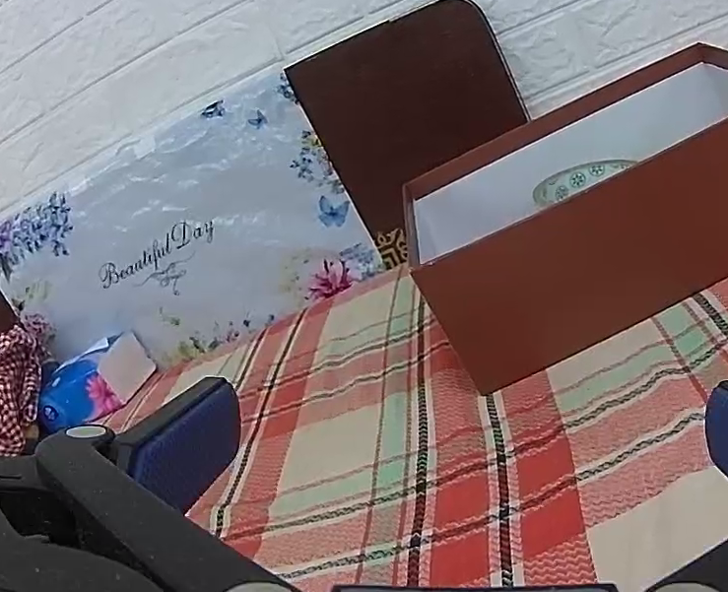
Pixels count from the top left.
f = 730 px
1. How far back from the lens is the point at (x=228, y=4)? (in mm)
727
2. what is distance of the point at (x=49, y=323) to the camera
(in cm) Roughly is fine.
88
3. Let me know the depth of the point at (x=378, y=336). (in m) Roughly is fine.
0.64
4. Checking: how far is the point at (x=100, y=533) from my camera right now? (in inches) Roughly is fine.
3
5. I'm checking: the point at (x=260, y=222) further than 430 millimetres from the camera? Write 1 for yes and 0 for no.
1
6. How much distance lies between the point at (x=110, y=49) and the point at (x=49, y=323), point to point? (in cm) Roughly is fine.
35
